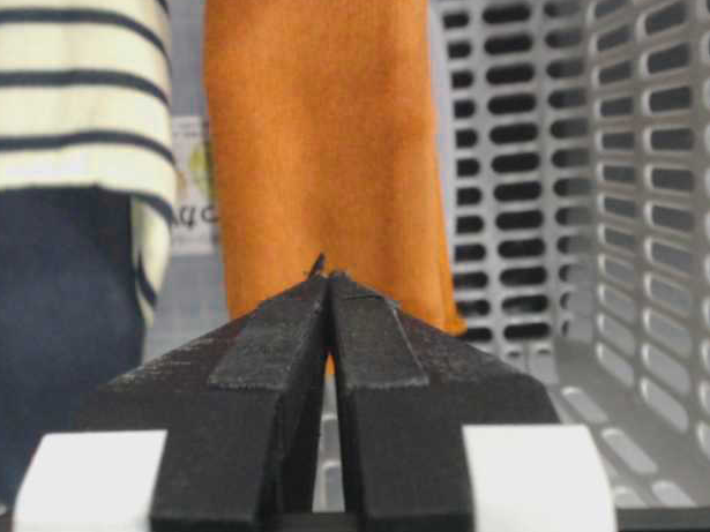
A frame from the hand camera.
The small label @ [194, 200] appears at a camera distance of 28.3cm.
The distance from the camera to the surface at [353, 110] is 25.9cm.
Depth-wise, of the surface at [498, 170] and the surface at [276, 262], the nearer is the surface at [276, 262].
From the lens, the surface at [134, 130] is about 23.5cm away.
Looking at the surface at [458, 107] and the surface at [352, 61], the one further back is the surface at [458, 107].
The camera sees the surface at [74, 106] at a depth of 22.9cm.
